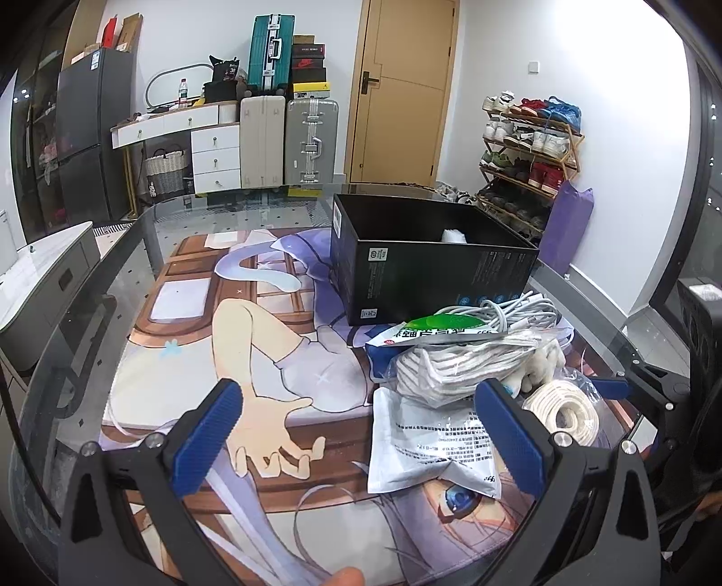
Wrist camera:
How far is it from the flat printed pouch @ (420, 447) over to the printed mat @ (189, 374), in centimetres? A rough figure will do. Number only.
16
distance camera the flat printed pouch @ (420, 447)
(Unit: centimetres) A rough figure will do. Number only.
14
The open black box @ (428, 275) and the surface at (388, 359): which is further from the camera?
open black box @ (428, 275)
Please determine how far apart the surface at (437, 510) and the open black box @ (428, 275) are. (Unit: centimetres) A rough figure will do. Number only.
16
